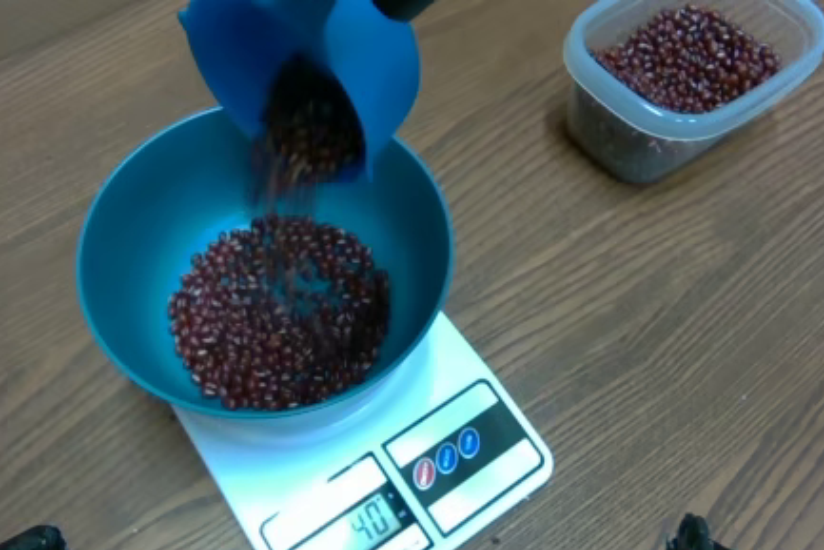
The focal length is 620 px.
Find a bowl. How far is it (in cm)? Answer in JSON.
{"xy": [172, 198], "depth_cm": 32.1}
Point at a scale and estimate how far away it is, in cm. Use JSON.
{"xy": [366, 482], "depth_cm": 31.2}
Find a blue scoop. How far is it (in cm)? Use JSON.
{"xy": [248, 35], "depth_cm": 22.5}
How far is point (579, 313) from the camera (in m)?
0.377
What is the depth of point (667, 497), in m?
0.329
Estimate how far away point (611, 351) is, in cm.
36.6
